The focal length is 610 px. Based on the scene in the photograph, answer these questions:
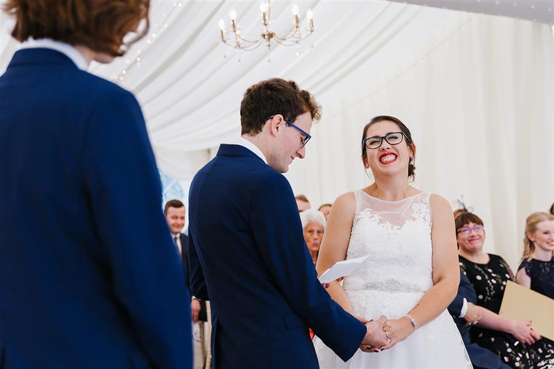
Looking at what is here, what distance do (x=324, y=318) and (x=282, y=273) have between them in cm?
23

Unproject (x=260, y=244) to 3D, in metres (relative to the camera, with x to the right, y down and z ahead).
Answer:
(-0.05, 0.19, 1.92)

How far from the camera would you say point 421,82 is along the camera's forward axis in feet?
25.2

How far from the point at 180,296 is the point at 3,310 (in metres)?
0.34

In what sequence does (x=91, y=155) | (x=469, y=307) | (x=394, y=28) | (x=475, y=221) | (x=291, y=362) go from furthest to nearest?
(x=394, y=28)
(x=475, y=221)
(x=469, y=307)
(x=291, y=362)
(x=91, y=155)

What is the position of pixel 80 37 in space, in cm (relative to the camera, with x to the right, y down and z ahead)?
(-38, -28, 119)

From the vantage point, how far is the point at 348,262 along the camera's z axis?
7.37ft

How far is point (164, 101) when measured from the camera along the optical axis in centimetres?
847

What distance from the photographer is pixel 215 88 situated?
27.1 feet

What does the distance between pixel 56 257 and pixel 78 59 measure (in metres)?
0.39

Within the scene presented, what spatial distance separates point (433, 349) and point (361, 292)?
382 mm

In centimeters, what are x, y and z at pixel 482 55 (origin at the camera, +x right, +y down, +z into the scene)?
(228, -143, 677)

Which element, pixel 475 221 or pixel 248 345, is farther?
pixel 475 221

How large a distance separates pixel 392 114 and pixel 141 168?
285 inches

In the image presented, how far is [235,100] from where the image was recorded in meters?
8.78

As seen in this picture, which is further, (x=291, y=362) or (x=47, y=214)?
(x=291, y=362)

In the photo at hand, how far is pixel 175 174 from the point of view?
12.6 m

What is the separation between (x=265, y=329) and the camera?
6.41 feet

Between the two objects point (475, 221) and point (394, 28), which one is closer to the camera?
point (475, 221)

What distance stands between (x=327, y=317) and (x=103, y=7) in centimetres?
126

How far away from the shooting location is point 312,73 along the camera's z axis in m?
8.17

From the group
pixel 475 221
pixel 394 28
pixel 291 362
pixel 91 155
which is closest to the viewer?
pixel 91 155

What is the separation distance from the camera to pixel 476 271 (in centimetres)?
457
